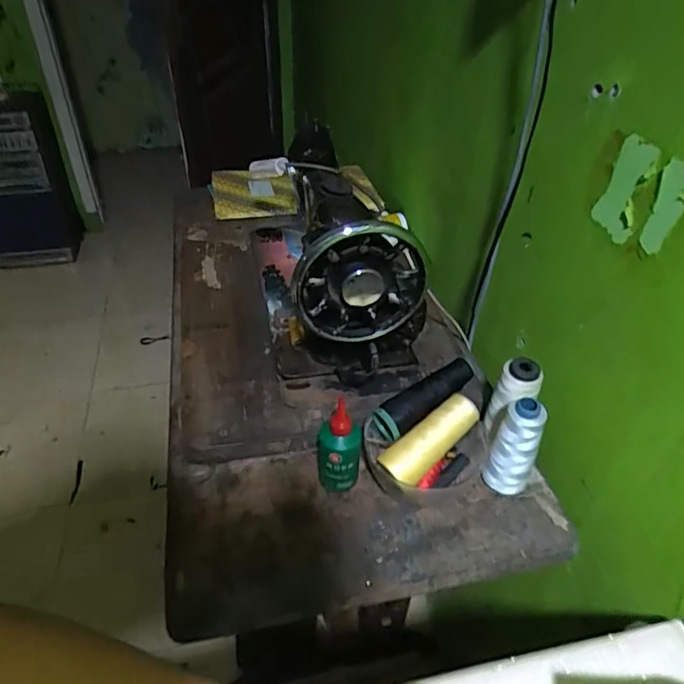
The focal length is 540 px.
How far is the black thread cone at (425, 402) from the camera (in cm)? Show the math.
Edge pixels: (378, 430), (466, 361)
Actual size ≈ 11.7 cm
Size in pixels = √((466 - 378)² + (430 - 361)²) = 112 px
Depth = focal length × actual size / size in pixels = 540 × 11.7 / 112 = 56.4 cm
